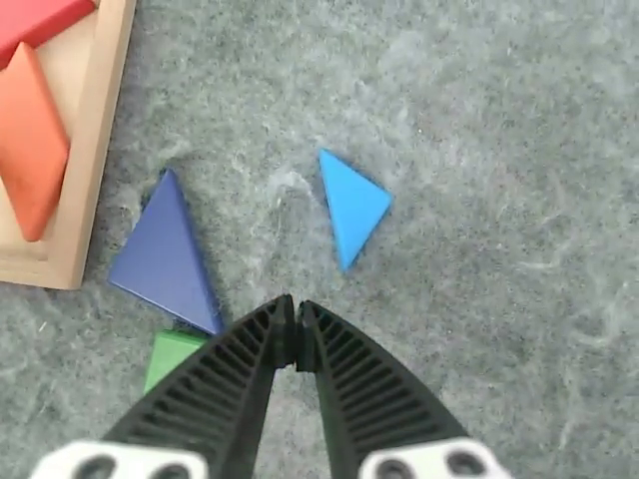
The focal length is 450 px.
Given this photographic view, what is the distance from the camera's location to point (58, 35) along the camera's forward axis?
17.7 centimetres

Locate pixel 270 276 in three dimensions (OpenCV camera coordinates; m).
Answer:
(-0.024, 0.015, 0.178)

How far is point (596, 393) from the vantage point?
183 mm

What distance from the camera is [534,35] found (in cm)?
19.3

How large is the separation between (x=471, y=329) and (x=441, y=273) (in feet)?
0.083

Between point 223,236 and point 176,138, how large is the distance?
0.142ft

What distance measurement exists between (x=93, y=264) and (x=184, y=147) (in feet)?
0.190

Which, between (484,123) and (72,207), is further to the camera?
(484,123)

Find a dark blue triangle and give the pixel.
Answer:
(164, 259)

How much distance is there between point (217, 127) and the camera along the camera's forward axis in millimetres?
181

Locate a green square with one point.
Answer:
[173, 355]

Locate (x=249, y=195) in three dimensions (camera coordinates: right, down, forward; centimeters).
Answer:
(-3.2, -1.8, 18.0)

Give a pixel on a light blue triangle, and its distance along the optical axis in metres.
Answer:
[350, 204], 0.175 metres

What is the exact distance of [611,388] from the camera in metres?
0.183

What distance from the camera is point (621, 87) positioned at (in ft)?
0.634

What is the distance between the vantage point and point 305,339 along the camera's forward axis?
0.116 m

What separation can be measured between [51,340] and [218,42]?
0.440 feet

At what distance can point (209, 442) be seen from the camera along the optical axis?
77 millimetres
